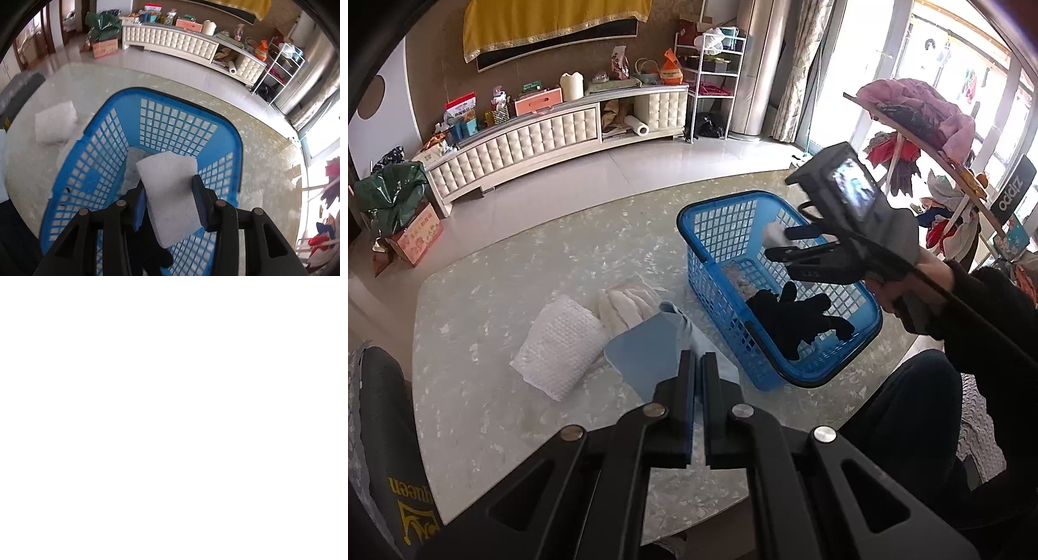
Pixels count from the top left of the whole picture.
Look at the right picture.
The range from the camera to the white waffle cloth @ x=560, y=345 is 0.298 m.
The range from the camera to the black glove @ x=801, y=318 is 0.315 m.
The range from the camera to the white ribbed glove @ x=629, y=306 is 0.358 m.
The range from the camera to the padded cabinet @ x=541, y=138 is 1.116 m.
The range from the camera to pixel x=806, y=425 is 0.307 m.
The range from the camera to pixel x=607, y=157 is 1.414 m.
